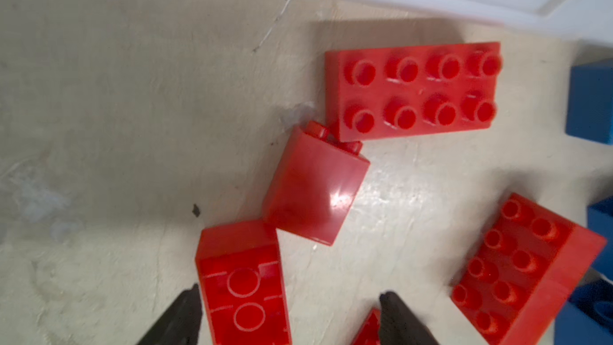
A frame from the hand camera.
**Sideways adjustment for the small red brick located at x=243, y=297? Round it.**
About 2 centimetres left.

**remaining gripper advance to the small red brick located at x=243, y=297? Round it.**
Close to 2 centimetres.

